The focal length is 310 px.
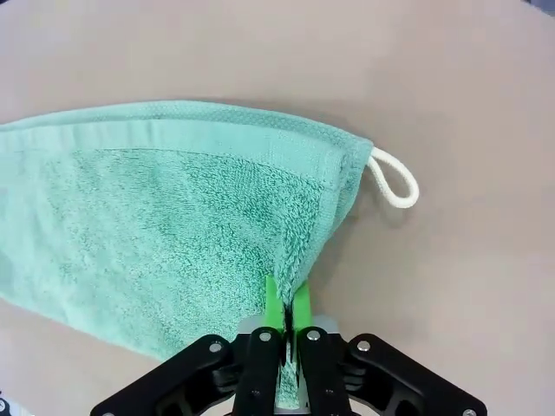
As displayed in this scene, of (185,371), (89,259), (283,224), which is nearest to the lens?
(185,371)

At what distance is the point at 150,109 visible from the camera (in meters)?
0.160

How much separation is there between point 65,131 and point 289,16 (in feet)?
0.511

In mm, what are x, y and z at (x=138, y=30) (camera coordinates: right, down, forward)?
(-88, -115, 160)

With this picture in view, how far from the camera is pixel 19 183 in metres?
0.186

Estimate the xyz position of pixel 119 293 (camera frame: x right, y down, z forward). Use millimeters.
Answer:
(-109, 54, 192)

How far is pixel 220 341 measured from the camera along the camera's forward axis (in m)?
0.099

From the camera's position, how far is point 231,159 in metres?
0.148

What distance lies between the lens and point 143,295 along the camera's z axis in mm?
186

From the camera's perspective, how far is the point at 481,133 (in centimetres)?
15.1

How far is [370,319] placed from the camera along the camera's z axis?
7.52 inches

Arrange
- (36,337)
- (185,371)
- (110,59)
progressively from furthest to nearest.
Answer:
(36,337), (110,59), (185,371)

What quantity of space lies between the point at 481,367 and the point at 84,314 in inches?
12.59

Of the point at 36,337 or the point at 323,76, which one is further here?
the point at 36,337

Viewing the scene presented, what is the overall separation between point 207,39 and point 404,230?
158 mm

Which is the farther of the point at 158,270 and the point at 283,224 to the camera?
the point at 158,270

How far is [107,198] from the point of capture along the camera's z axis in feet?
0.562

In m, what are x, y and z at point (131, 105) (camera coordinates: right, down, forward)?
(-0.088, -0.065, 0.165)

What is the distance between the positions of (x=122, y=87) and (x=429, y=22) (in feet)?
0.617

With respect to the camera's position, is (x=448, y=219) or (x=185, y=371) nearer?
(x=185, y=371)

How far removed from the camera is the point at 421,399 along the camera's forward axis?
0.072 metres

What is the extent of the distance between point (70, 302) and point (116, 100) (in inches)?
6.35

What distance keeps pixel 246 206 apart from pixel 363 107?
8.1cm
